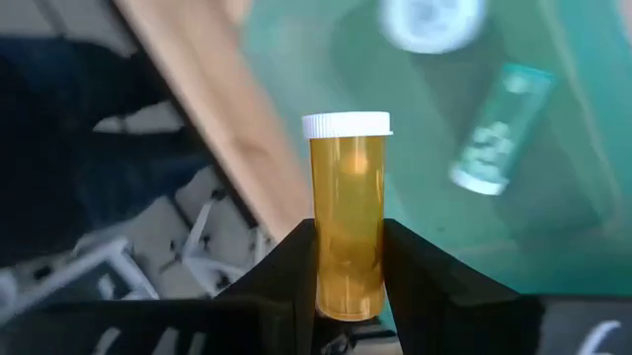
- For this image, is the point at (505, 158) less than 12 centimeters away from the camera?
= No
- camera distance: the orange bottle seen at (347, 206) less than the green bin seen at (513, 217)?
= Yes
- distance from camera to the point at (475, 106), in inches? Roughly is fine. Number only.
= 7
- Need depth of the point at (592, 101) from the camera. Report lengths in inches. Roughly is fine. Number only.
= 6
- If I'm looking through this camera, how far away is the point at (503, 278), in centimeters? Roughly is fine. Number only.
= 21
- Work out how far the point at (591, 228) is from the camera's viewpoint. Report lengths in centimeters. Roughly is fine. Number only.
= 17
